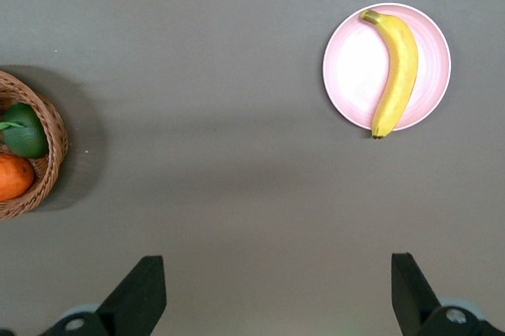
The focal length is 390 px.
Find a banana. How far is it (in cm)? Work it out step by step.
Pixel: (395, 33)
Opposite edges: (387, 14), (397, 123)
Size in the image = sqrt((397 - 387)**2 + (123 - 14)**2) = 109 px
Actual size ~ 16.3 cm
Distance from the camera = focal length * actual size / size in the image = 390 * 16.3 / 109 = 58.3 cm
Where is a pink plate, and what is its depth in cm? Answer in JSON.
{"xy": [355, 58], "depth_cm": 61.0}
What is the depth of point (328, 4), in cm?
60.4
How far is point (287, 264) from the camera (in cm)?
67.7
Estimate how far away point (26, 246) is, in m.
0.681
